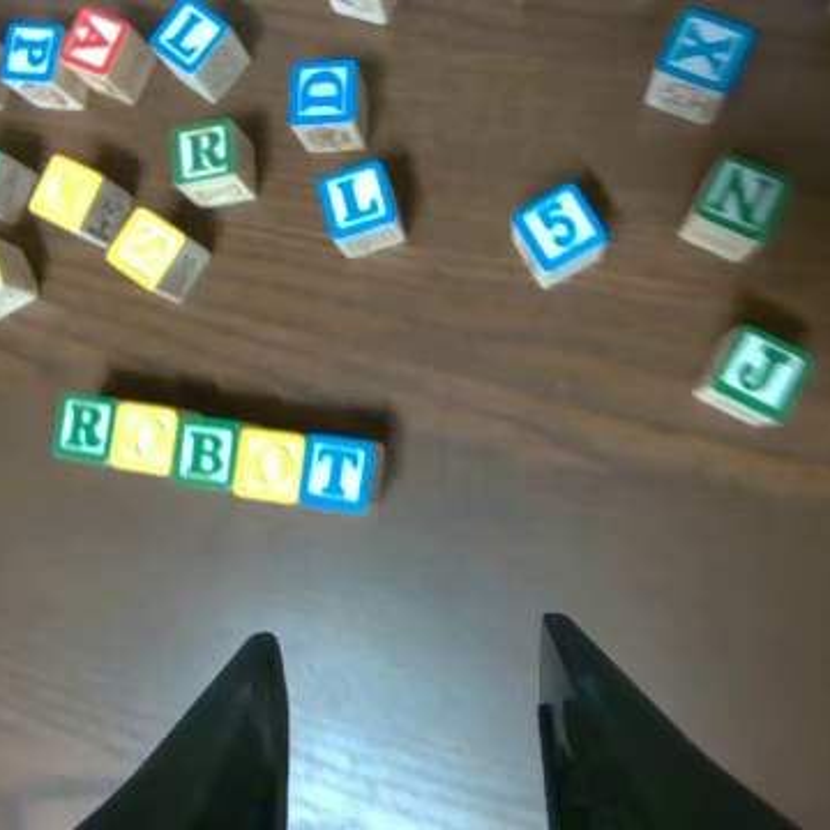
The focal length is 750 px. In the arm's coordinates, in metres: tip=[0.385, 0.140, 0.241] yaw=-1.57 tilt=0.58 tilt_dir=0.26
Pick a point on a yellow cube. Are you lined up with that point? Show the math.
Yellow cube: pixel (270, 450)
Spot straight below the gripper: (484, 556)
Gap right in the image: about -0.091 m
Gap up in the image: about 0.046 m
Image right, in the arm's axes = (cos(yaw), sin(yaw)) = (cos(-1.57), sin(-1.57)) = (0.001, -1.000)
Image up, in the arm's axes = (-sin(yaw), cos(yaw)) = (1.000, 0.001)
Move = gap right * image right + gap up * image up = -0.091 * (0.001, -1.000) + 0.046 * (1.000, 0.001) = (0.046, 0.091) m
Target = tip + move = (0.385, 0.140) + (0.046, 0.091) = (0.431, 0.231) m
Length of the move = sqrt(0.046^2 + 0.091^2) = 0.102 m
Lined up (within 0.02 m)? 0.102 >= 0.02, so no
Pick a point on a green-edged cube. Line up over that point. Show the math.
Green-edged cube: pixel (752, 383)
Spot straight below the gripper: (484, 556)
Gap right in the image: about 0.109 m
Gap up in the image: about 0.071 m
Image right, in the arm's axes = (cos(yaw), sin(yaw)) = (cos(-1.57), sin(-1.57)) = (0.001, -1.000)
Image up, in the arm's axes = (-sin(yaw), cos(yaw)) = (1.000, 0.001)
Move = gap right * image right + gap up * image up = 0.109 * (0.001, -1.000) + 0.071 * (1.000, 0.001) = (0.071, -0.109) m
Target = tip + move = (0.385, 0.140) + (0.071, -0.109) = (0.456, 0.031) m
Length of the move = sqrt(0.071^2 + (-0.109)^2) = 0.130 m
Lined up already (within 0.02 m)? 0.130 >= 0.02, so no
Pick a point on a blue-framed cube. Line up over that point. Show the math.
Blue-framed cube: pixel (559, 229)
Spot straight below the gripper: (484, 556)
Gap right in the image: about 0.034 m
Gap up in the image: about 0.138 m
Image right, in the arm's axes = (cos(yaw), sin(yaw)) = (cos(-1.57), sin(-1.57)) = (0.001, -1.000)
Image up, in the arm's axes = (-sin(yaw), cos(yaw)) = (1.000, 0.001)
Move = gap right * image right + gap up * image up = 0.034 * (0.001, -1.000) + 0.138 * (1.000, 0.001) = (0.138, -0.034) m
Target = tip + move = (0.385, 0.140) + (0.138, -0.034) = (0.523, 0.106) m
Length of the move = sqrt(0.138^2 + (-0.034)^2) = 0.142 m
Lined up already (within 0.02 m)? 0.142 >= 0.02, so no
